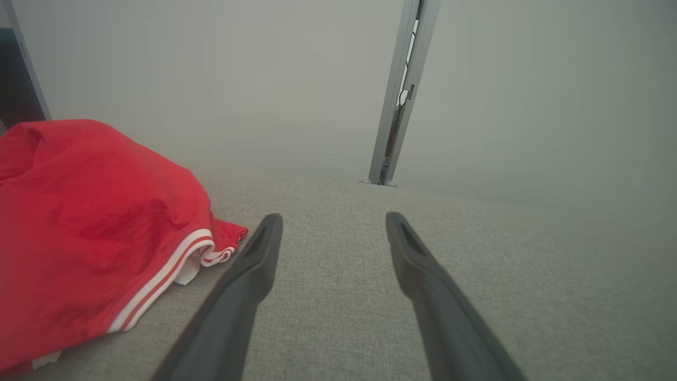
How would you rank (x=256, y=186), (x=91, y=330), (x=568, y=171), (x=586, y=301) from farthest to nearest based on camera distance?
(x=568, y=171) → (x=256, y=186) → (x=586, y=301) → (x=91, y=330)

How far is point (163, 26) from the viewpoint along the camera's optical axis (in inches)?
22.49

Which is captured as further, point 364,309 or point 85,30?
point 85,30

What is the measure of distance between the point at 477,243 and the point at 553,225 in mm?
187

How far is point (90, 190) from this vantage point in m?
0.191

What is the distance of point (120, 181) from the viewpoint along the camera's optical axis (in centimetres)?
20.1

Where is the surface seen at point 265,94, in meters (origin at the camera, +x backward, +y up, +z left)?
(-0.634, 0.263, 0.174)

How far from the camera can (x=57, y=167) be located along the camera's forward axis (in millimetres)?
186

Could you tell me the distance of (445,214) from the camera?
1.210ft

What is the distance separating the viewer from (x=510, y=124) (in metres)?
0.622

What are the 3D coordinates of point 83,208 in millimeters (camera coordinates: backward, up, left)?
(-184, -5, 186)

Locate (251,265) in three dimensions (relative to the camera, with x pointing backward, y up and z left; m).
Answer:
(-0.077, -0.019, 0.025)

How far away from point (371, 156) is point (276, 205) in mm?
418

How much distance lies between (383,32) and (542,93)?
393 millimetres

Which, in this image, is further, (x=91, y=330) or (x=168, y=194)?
(x=168, y=194)

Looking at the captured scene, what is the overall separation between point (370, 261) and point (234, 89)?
22.65 inches

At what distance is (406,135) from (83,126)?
24.08 inches

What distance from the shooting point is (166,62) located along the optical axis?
0.612 metres

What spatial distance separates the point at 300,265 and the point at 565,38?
0.712m

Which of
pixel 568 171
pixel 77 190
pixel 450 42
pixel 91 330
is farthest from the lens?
pixel 568 171

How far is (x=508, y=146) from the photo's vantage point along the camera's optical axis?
2.140 feet

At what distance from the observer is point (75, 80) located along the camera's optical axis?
651 millimetres

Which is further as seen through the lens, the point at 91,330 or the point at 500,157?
the point at 500,157
